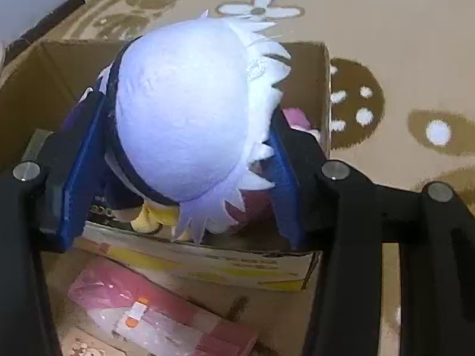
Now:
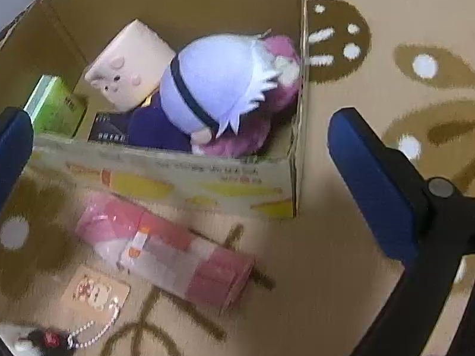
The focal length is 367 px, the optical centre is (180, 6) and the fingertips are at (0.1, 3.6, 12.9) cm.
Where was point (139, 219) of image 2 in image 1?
[137, 289]
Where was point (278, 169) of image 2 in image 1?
[299, 261]
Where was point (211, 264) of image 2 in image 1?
[213, 338]
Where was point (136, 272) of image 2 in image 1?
[133, 341]
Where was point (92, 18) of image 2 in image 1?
[93, 71]
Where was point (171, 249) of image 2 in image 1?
[171, 322]
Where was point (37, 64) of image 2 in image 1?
[32, 118]
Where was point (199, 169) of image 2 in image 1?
[213, 257]
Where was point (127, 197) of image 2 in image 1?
[125, 264]
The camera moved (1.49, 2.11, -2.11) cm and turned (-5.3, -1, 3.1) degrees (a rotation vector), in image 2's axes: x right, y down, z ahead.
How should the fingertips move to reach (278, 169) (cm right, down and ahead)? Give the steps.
In image 1: (299, 261)
Lens distortion: too large to triangulate
Depth by eye ≈ 16.2 cm
Right of the camera ≈ 4.8 cm
Down from the camera ≈ 7.9 cm
Offset = (right, down, depth) - fingertips = (4.8, 7.9, 16.2) - (0.1, 3.6, 12.9) = (4.7, 4.3, 3.3) cm
If I closed now, would that point be between the fingertips? no
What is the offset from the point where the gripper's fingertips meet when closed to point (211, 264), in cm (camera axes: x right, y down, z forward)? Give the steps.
In image 1: (213, 338)
Lens distortion: too large to triangulate
Depth by eye ≈ 19.6 cm
Right of the camera ≈ 2.0 cm
Down from the camera ≈ 16.8 cm
Offset = (right, down, depth) - fingertips = (2.0, 16.8, 19.6) - (0.1, 3.6, 12.9) = (1.9, 13.2, 6.7) cm
If I closed now, would that point be between the fingertips? no
